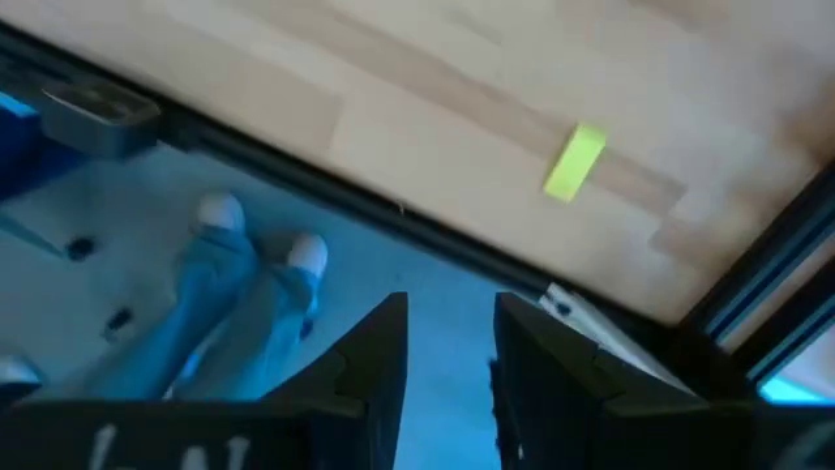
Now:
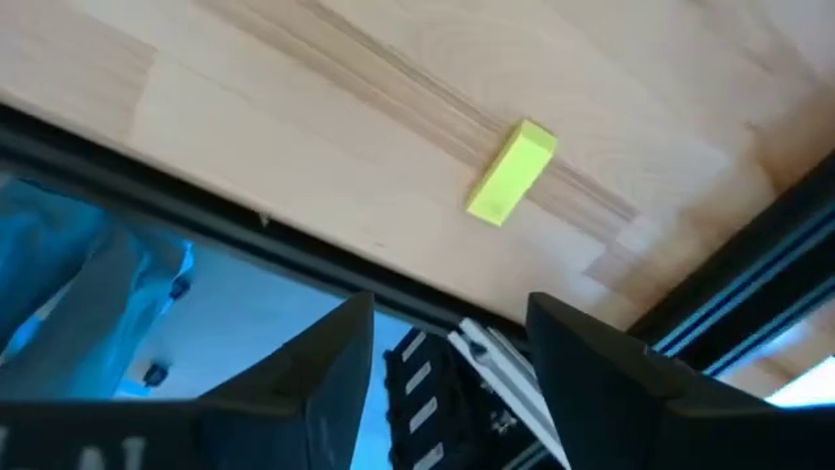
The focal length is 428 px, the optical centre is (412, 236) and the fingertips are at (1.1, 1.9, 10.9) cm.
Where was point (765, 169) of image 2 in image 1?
[800, 144]
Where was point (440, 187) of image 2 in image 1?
[522, 175]
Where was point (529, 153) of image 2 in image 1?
[585, 146]
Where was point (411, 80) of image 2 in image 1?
[497, 103]
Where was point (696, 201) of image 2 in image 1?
[740, 177]
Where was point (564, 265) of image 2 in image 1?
[630, 238]
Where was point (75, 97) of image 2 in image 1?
[299, 130]
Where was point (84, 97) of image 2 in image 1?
[304, 130]
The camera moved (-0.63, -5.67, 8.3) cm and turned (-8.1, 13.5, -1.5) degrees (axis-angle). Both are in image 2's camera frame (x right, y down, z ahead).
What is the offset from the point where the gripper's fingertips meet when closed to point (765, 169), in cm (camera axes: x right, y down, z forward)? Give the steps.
Match in image 1: (800, 144)
Lens distortion: small
Corrected for the turn = (800, 144) rotated by (8.1, -13.5, 1.5) degrees = (658, 106)
Disparity in x = 658 − 765 = -107 px
Pixels from centre = 658 − 412 = 246 px
Depth = (focal length × move right − pixels from centre × move ahead) / disparity = (428 × (-0.63) − 246 × 8.3) / (-107) = (-269.64 − 2041.8) / (-107) = -2311.44 / (-107) = 21.6 cm
Right of the camera ≈ 18.1 cm
Down from the camera ≈ -3.5 cm
From the fingertips = (right, down, depth) − fingertips = (18.1, -3.5, 21.6) − (1.1, 1.9, 10.9) = (17.0, -5.4, 10.7) cm
Is that point where the fingertips would close? no
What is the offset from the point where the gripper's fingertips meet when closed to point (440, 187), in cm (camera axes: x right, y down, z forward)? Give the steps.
Match in image 1: (522, 175)
Lens distortion: small
Corrected for the turn = (522, 175) rotated by (8.1, -13.5, 1.5) degrees = (423, 116)
Disparity in y = 116 − 187 = -71 px
Pixels from centre = 116 − 236 = -120 px
Depth = (focal length × move down − pixels from centre × move ahead) / disparity = (428 × (-5.67) − (-120) × 8.3) / (-71) = (-2426.76 − (-996)) / (-71) = -1430.76 / (-71) = 20.2 cm
Right of the camera = (x − centre x) × depth / focal length = (440 − 412) × 20.2 / 428 = 1.3 cm
Down from the camera = (y − centre y) × depth / focal length = (187 − 236) × 20.2 / 428 = -2.3 cm
From the fingertips = (right, down, depth) − fingertips = (1.3, -2.3, 20.2) − (1.1, 1.9, 10.9) = (0.2, -4.2, 9.3) cm
Is that point where the fingertips would close? no
